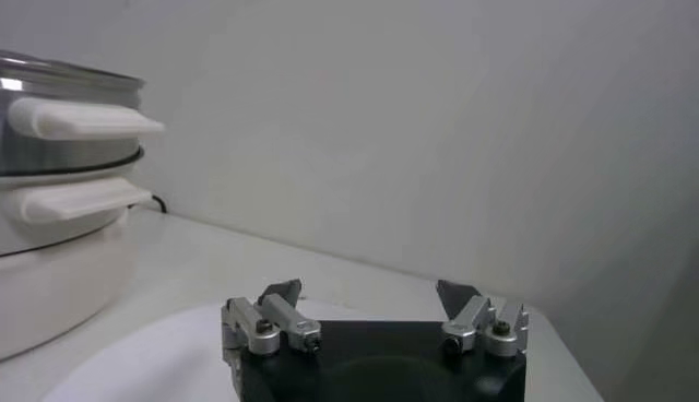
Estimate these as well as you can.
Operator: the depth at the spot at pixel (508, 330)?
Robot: Somewhere near 150 mm.
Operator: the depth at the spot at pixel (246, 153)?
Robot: Somewhere near 582 mm.
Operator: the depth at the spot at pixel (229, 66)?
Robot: Somewhere near 571 mm.
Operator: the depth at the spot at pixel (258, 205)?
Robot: Somewhere near 596 mm.
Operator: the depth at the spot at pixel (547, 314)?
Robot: Somewhere near 541 mm.
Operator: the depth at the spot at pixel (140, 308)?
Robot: Somewhere near 356 mm.
